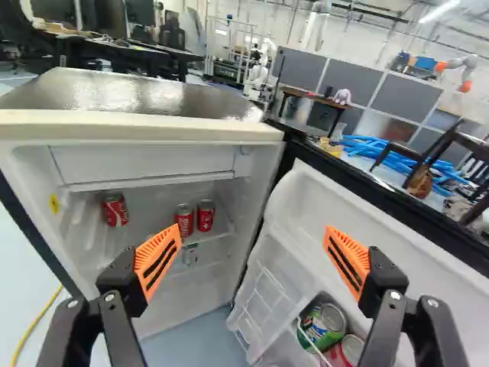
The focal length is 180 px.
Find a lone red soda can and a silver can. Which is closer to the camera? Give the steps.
Lone red soda can: pixel (115, 210), depth ≈ 53.2 cm
Silver can: pixel (189, 254), depth ≈ 65.6 cm
Comparison: 53.2 < 65.6
Closer to the camera: lone red soda can
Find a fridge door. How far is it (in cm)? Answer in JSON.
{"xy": [329, 202], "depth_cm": 34.1}
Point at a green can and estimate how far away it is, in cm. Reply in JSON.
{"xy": [321, 325], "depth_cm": 35.9}
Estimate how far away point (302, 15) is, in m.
5.318
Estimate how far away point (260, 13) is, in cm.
516.0
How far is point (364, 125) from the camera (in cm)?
308.8
